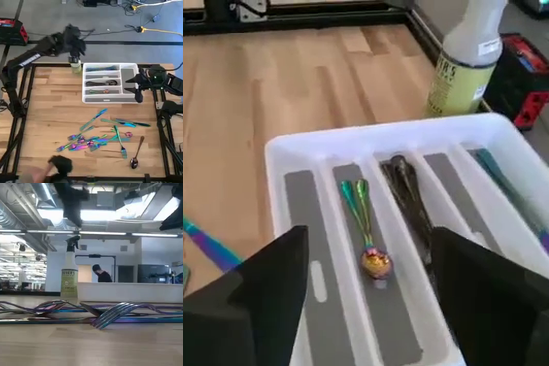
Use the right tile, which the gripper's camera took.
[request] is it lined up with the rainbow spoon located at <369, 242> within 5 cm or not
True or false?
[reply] False.
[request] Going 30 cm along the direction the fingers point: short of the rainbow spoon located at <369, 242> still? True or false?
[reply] False.
